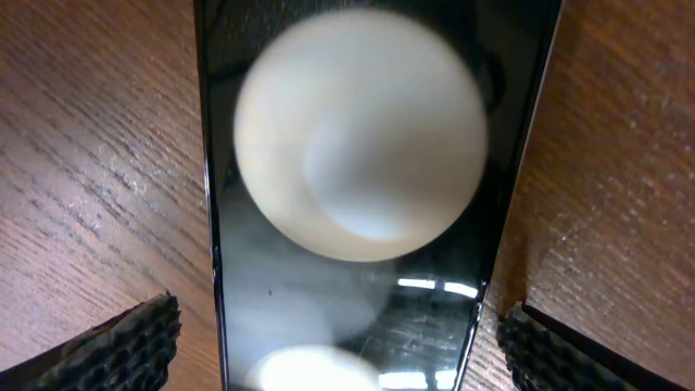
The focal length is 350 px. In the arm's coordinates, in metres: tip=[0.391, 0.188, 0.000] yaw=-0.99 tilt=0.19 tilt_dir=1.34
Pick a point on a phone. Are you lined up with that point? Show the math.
Phone: at (380, 318)
Where the gripper would land: (345, 318)
Gap right in the picture: about 0.010 m
Gap up in the picture: about 0.001 m
Picture right, in the arm's axes = (cos(yaw), sin(yaw)) = (cos(-0.99), sin(-0.99)) = (0.549, -0.836)
Picture up, in the arm's axes = (-sin(yaw), cos(yaw)) = (0.836, 0.549)
Move = gap right * picture right + gap up * picture up = 0.010 * (0.549, -0.836) + 0.001 * (0.836, 0.549) = (0.006, -0.008) m
Target = tip + move = (0.391, 0.188) + (0.006, -0.008) = (0.397, 0.180) m
Length of the move = sqrt(0.006^2 + (-0.008)^2) = 0.010 m
Lined up (within 0.02 m)? 0.010 < 0.02, so yes
